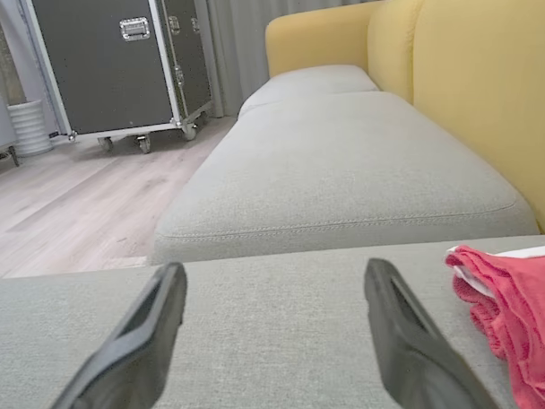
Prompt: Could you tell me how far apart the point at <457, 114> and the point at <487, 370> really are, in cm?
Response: 86.3 centimeters.

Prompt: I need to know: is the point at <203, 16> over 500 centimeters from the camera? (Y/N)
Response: N.

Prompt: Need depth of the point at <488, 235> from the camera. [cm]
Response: 57.5 centimeters.

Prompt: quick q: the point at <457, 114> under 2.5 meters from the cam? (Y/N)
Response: Y.

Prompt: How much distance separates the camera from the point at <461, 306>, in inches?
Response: 12.3 inches.

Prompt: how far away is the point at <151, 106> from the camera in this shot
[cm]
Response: 263.5 centimeters.

